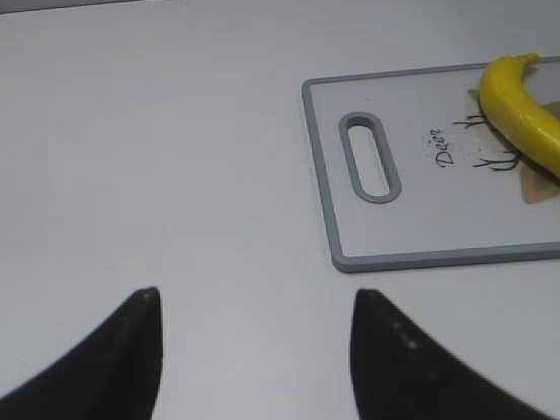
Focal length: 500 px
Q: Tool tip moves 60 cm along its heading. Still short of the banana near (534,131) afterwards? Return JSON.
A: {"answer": false}
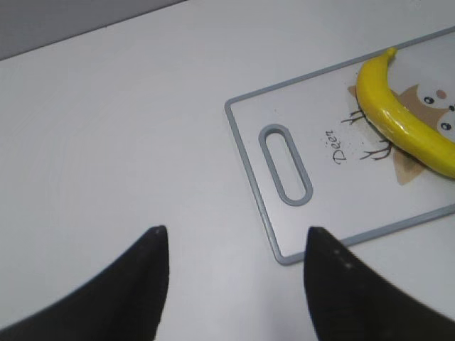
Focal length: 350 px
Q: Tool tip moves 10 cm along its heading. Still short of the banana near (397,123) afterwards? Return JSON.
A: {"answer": true}
